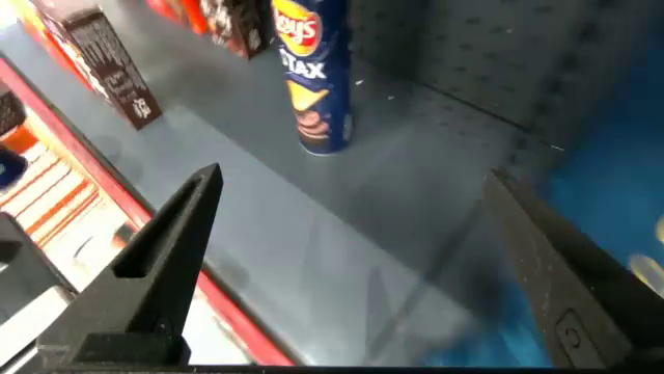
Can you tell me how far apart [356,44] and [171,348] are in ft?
1.326

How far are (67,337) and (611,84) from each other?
13.84 inches

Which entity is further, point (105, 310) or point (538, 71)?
point (538, 71)

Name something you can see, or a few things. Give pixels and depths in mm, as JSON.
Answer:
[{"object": "shelf deck", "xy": [363, 250], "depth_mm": 336}, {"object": "can", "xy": [311, 74], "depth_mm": 303}, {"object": "red strip", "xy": [121, 195], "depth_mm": 397}]

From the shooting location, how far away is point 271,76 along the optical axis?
1.614 feet

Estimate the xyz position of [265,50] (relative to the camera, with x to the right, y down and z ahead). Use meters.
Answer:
(-0.103, -0.214, 0.529)

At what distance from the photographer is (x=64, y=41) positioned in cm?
37.0

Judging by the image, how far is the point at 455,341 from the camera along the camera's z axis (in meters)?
0.287

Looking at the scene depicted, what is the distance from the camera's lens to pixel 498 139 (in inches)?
14.37

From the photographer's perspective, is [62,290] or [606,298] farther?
[62,290]

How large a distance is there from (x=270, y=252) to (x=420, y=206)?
16.4 cm

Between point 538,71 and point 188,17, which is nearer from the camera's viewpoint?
point 538,71

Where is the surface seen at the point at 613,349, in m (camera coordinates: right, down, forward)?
(0.055, 0.032, 0.066)

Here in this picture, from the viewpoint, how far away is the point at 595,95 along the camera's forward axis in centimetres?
27.4

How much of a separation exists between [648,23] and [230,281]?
380mm

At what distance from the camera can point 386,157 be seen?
39.8 cm

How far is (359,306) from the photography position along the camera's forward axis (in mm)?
307

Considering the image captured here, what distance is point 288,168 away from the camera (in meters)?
0.397
